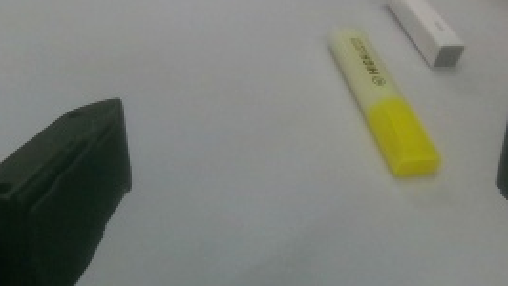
Q1. Width of the yellow highlighter please.
A1. 0.9 inches

Q2. Tell me how far into the scene the yellow highlighter sits, measured from the camera.
A2. 7.9 inches

